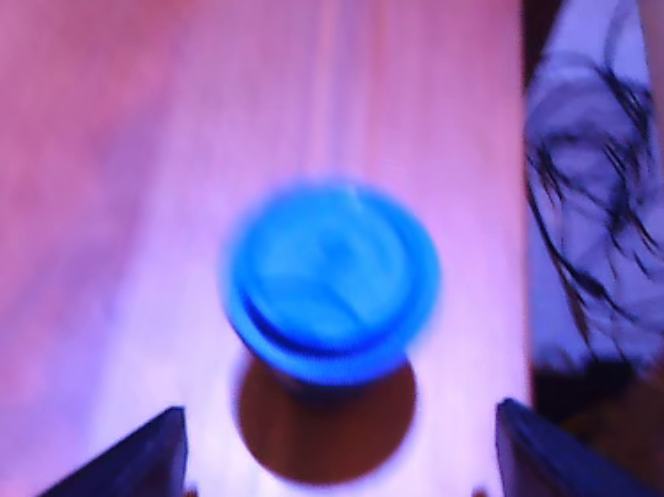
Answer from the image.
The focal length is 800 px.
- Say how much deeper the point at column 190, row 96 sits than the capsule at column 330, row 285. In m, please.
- 0.071 m.
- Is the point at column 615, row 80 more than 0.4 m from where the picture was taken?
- Yep.
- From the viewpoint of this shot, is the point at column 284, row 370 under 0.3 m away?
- Yep.
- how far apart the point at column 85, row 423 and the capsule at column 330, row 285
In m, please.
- 0.063 m.
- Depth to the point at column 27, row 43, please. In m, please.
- 0.204 m.
